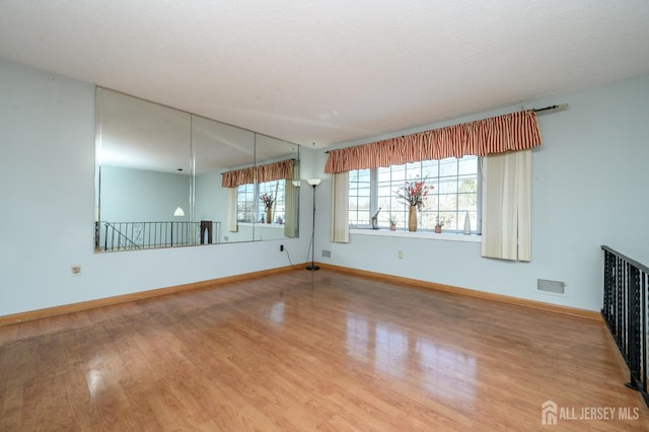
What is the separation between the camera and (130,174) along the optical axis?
3.43 meters

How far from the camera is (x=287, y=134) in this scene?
480 centimetres

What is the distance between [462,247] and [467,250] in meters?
0.08

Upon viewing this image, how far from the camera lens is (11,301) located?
8.58 feet

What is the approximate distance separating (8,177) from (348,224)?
440 cm

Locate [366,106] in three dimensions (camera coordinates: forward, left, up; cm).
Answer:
(355, -56, 145)

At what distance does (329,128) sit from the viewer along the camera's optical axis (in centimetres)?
442

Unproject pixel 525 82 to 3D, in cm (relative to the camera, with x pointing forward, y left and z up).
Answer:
(285, -215, 142)

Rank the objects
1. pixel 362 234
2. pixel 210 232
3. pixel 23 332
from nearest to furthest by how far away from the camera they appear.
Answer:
pixel 23 332
pixel 210 232
pixel 362 234

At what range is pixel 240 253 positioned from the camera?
179 inches

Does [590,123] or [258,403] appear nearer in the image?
[258,403]

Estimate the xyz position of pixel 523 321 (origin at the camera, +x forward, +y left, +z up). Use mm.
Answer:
(2820, -2107, -1120)

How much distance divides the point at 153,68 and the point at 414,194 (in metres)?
3.76

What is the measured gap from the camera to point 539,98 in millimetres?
3244

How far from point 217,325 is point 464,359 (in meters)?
2.23

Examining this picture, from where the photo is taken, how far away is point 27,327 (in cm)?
254

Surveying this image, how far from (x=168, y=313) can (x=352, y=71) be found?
10.6ft

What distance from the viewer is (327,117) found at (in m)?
3.93

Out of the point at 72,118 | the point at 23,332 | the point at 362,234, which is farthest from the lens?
the point at 362,234

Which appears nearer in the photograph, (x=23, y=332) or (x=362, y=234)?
(x=23, y=332)

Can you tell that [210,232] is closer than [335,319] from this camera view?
No

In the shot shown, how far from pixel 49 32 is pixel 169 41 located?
0.96 metres

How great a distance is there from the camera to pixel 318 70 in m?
2.68
